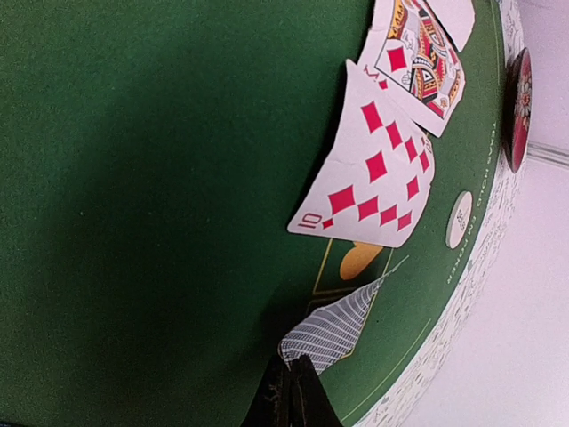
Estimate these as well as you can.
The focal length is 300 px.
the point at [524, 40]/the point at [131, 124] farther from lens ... point at [524, 40]
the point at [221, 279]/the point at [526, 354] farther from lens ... point at [526, 354]
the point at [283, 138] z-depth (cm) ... 8
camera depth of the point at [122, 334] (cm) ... 7
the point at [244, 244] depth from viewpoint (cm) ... 9
